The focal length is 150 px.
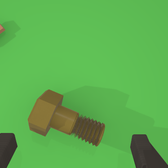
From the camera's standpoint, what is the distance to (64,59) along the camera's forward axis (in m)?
0.152

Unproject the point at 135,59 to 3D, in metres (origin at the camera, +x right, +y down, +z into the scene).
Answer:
(0.053, -0.025, 0.153)

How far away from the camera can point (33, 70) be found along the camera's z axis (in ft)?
0.492

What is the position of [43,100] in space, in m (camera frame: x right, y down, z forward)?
(-0.030, 0.012, 0.116)

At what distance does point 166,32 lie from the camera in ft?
0.515

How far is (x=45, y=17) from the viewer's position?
6.14 inches

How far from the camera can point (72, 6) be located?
6.22 inches

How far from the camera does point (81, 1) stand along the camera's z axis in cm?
15.9

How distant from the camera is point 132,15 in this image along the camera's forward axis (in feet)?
0.519

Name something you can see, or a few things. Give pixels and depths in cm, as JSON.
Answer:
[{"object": "bolt", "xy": [63, 119], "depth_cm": 12.1}]

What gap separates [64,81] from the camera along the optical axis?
14.9cm

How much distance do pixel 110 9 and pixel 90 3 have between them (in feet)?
0.071
